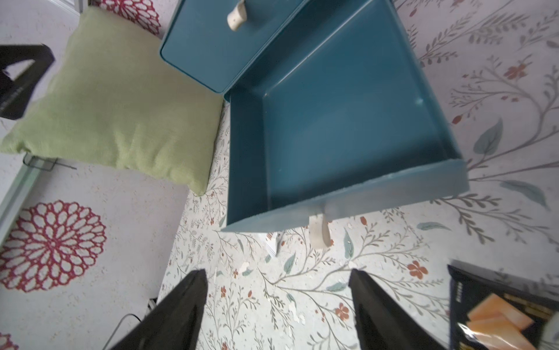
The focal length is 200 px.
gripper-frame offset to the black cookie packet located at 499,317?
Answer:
Right: 5.8 inches, down: 2.0 inches, forward: 0.5 inches
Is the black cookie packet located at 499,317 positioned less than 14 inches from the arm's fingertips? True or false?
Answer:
True
